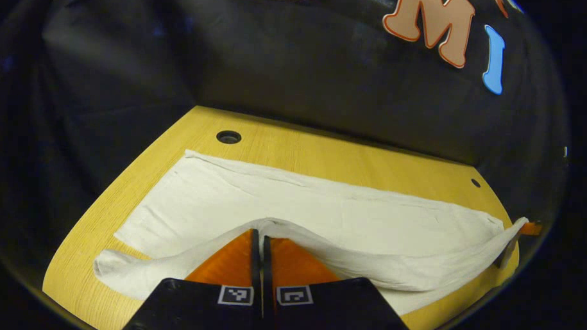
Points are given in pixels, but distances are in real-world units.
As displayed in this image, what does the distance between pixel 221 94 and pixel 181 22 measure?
0.223m

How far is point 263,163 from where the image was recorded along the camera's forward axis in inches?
15.20

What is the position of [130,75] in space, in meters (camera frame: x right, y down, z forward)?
(-0.329, -0.203, 0.282)

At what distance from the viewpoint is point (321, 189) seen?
1.211 feet

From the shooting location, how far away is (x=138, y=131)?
378 mm

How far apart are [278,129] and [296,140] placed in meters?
0.055

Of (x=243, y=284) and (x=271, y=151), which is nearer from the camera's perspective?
(x=243, y=284)

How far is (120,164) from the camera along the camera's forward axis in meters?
0.380

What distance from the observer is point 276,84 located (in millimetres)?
422

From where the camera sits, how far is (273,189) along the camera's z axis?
338 mm

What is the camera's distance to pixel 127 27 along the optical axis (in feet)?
0.676

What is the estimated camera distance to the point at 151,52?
290 mm

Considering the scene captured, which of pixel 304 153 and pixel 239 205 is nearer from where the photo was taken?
pixel 239 205

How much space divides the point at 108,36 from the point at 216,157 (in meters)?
0.363

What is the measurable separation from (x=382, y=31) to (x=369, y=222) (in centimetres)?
41.5

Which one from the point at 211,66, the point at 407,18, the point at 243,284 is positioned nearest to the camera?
the point at 243,284

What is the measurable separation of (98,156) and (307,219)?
509mm

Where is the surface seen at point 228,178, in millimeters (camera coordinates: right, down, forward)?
(-108, 27, 330)

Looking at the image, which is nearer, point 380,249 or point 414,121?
point 380,249

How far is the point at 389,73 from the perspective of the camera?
1.224ft

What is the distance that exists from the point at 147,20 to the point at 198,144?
33.2 centimetres

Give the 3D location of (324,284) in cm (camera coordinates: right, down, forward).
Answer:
(1.5, 5.7, 7.2)

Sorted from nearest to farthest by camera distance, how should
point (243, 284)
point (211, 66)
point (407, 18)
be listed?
point (243, 284) < point (407, 18) < point (211, 66)
